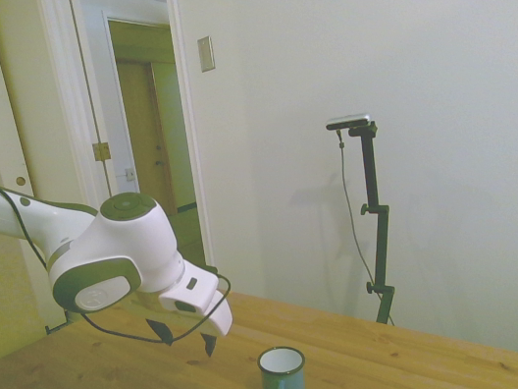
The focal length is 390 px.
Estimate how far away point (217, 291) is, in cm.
59.3
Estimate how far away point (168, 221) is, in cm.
52.5
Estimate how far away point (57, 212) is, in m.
0.550
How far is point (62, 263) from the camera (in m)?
0.482
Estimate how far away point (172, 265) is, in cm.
54.7
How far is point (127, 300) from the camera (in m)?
0.652
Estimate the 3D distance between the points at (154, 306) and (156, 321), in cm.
11.6
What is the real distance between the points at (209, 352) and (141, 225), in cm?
30.9
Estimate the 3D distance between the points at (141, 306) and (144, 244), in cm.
19.1
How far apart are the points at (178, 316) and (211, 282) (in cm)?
9.6
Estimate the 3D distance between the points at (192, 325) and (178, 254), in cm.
13.6
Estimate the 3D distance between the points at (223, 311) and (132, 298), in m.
0.161
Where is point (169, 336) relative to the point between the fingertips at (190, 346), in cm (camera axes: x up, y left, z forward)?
1.9, 4.0, -0.1
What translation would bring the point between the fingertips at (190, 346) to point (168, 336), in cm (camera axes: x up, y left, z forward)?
2.0, 4.2, -0.5
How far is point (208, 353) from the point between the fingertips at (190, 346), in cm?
4.8
